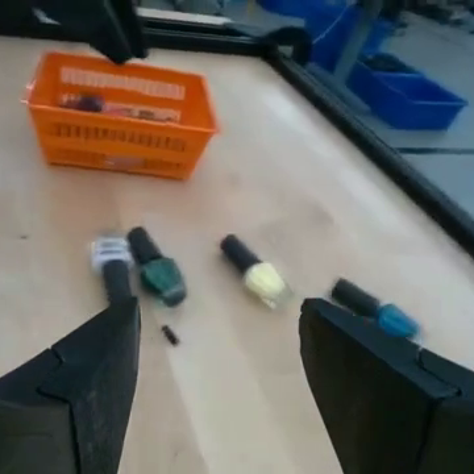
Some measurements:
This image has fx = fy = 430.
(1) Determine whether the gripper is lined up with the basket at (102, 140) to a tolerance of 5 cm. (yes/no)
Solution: No.
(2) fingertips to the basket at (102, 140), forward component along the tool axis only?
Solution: 24.9 cm along the approach axis.
